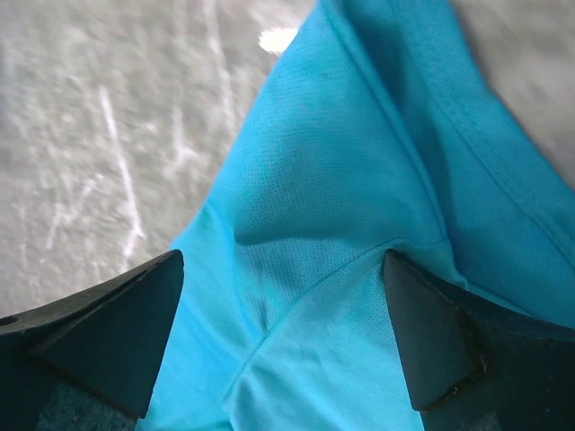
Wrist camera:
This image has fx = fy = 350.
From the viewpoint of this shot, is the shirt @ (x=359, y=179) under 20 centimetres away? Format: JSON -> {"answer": true}
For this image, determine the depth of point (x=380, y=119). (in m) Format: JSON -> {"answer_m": 0.122}
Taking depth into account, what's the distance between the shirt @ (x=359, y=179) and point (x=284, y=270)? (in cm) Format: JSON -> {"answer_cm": 6.0}
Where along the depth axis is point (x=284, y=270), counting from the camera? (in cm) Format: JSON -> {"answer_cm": 16.6}
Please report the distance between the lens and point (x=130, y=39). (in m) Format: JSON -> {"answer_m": 0.179}
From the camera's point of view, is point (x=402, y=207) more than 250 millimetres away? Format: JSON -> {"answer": false}
